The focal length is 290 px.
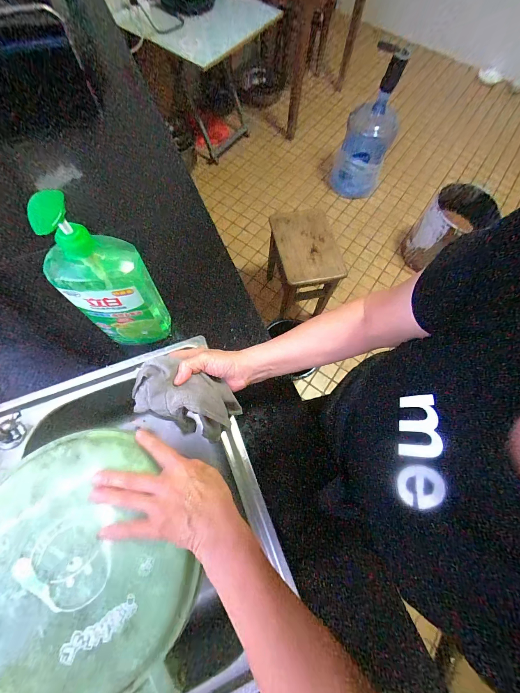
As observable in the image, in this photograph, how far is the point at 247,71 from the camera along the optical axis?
1.576 m

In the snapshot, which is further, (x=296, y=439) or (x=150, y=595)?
(x=296, y=439)

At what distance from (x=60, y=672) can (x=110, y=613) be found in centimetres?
5.4

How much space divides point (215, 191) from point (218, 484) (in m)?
1.666

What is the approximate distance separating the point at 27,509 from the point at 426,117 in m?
2.294

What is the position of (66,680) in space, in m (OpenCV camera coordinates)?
(-0.175, 0.302, 0.260)

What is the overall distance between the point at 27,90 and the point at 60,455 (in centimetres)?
94.3

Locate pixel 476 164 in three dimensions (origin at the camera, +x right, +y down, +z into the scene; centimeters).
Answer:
(120.9, -101.4, 160.5)

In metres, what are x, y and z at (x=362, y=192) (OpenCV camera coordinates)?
(0.566, -0.855, 1.594)

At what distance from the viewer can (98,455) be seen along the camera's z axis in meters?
0.330

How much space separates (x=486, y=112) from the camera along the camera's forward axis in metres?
1.661

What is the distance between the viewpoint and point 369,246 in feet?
4.935

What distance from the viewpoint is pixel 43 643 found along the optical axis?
0.889 feet

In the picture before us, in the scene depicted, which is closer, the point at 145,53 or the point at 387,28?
the point at 145,53

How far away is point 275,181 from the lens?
1678 millimetres

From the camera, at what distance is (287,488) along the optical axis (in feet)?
1.504

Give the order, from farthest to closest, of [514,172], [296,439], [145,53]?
[514,172] > [145,53] > [296,439]

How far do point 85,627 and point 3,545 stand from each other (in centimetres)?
11.8

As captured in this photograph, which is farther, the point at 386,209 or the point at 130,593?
the point at 386,209

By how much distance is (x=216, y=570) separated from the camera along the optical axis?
0.260 metres

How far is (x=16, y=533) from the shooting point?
30.0 centimetres

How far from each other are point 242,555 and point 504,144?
232.1 cm

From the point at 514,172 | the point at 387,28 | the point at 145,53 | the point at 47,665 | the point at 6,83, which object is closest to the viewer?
the point at 47,665
